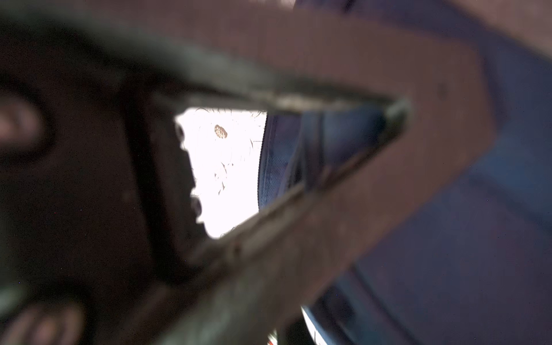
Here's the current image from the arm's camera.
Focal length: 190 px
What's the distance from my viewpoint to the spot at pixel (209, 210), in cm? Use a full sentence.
The spot at pixel (209, 210) sits 28.2 cm from the camera.
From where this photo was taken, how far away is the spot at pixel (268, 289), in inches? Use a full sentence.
The camera is separated from the spot at pixel (268, 289) by 1.6 in.
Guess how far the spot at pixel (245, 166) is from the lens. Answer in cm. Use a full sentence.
The spot at pixel (245, 166) appears at a camera distance of 23.8 cm.
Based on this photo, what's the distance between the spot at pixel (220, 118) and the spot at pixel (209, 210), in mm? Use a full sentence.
Taking depth into account, the spot at pixel (220, 118) and the spot at pixel (209, 210) are 125 mm apart.
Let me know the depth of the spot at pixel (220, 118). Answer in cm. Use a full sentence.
The range from the camera to the spot at pixel (220, 118) is 24.5 cm.
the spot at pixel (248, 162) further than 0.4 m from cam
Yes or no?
no
